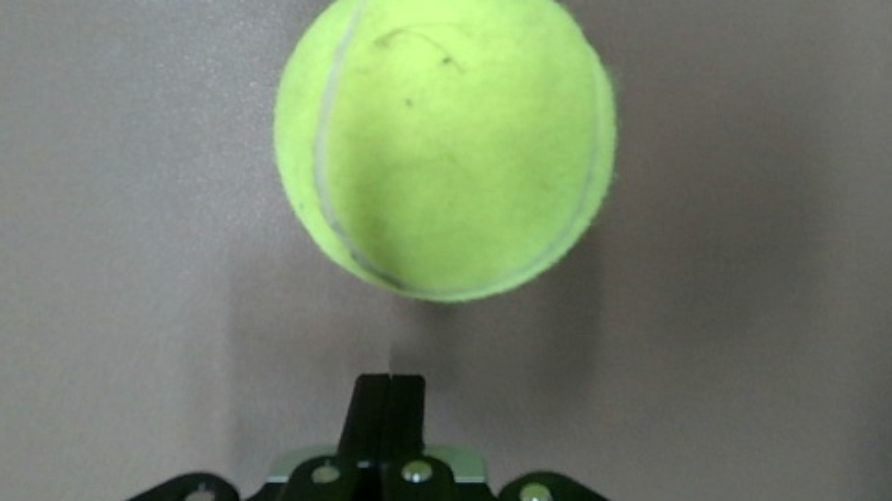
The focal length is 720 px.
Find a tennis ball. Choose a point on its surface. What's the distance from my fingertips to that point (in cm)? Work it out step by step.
Where the fingertips would meet: at (388, 415), depth ≈ 16.4 cm
Tennis ball: at (446, 119), depth ≈ 12.0 cm
Ahead = object depth - fingertip depth = 12.0 - 16.4 = -4.4 cm
Right of the fingertips ≈ 1.3 cm
Down from the fingertips ≈ -6.7 cm
Straight-line distance = √(ahead² + right² + down²) = √((-4.4)² + 1.3² + (-6.7)²) = 8.1 cm
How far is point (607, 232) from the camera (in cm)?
17.1
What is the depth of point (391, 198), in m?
0.121
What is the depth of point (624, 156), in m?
0.170
